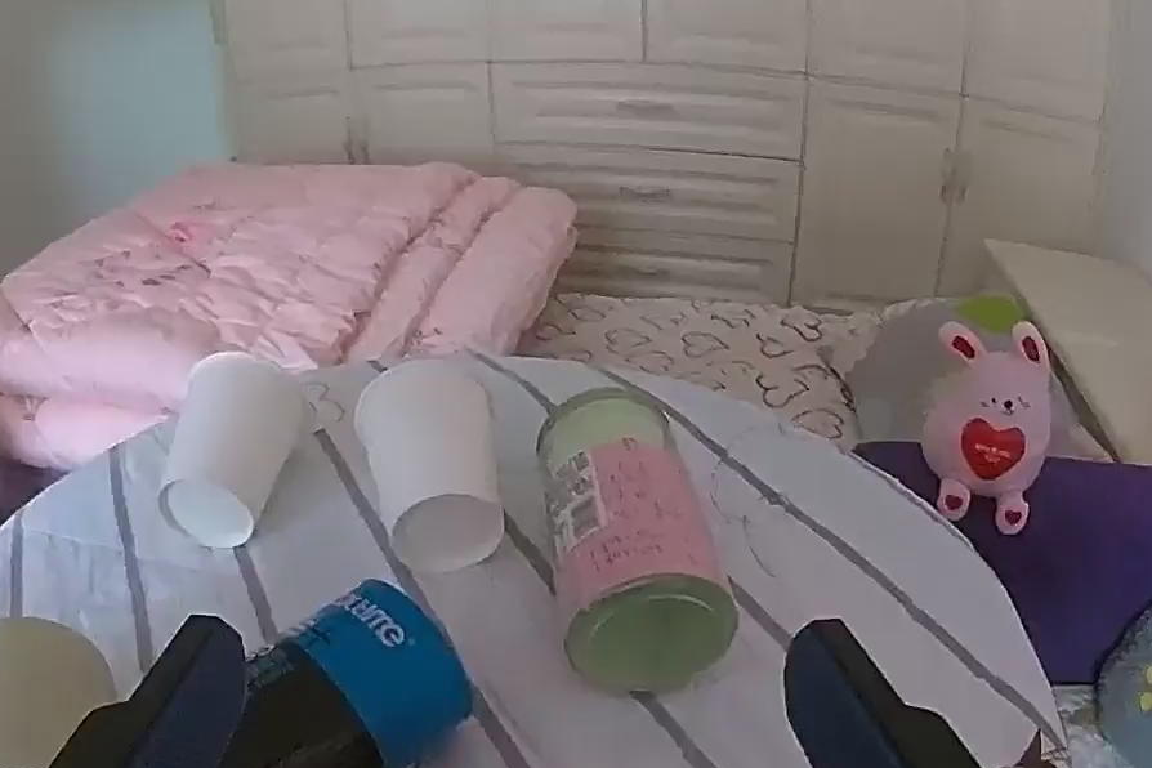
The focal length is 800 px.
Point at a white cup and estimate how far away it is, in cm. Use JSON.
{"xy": [422, 416], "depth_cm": 37.0}
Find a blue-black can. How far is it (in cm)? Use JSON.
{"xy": [365, 684], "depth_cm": 24.4}
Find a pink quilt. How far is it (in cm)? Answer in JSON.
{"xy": [300, 266], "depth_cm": 116.4}
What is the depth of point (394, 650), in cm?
25.4
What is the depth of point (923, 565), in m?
0.34
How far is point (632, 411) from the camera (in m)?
0.36
